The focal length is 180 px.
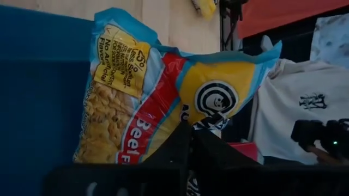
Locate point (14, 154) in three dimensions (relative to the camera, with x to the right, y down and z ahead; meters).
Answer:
(-0.114, 0.038, 0.123)

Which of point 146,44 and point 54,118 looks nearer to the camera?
point 146,44

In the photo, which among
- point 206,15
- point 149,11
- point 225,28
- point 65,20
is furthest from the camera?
point 225,28

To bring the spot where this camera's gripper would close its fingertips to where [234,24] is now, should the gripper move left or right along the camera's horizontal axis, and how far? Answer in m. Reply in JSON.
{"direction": "right", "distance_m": 0.119}

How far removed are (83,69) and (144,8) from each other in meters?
0.112

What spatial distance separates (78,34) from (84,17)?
0.020 metres

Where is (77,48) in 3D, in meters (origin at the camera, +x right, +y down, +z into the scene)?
(-0.087, -0.046, 0.156)

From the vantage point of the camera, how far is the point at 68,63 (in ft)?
0.494

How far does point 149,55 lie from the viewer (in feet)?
0.308

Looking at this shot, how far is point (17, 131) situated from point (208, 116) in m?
0.135

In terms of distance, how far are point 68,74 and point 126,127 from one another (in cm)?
9.2

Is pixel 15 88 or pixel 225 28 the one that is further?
pixel 225 28

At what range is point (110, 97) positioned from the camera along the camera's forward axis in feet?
0.320

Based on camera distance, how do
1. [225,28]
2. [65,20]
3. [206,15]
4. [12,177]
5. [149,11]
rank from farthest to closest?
[225,28] > [206,15] > [149,11] > [65,20] > [12,177]

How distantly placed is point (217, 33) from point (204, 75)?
295 millimetres

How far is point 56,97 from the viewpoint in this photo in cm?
14.4

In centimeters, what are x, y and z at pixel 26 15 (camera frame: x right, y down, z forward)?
(-11.2, -6.3, 13.1)

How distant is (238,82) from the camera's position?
8.6 centimetres

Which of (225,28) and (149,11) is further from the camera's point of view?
(225,28)

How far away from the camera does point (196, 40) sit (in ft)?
0.970

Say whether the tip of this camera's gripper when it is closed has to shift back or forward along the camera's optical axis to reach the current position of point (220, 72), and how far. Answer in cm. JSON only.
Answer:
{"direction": "back", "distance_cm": 2.2}

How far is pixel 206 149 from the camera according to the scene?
0.234 ft

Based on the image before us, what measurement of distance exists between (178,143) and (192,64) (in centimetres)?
4.2

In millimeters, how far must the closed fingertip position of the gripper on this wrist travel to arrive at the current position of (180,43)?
187

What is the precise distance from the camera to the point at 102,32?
9.7 cm

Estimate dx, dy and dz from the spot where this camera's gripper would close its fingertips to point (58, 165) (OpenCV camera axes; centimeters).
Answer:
(-10.6, 3.4, 3.2)

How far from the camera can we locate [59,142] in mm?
143
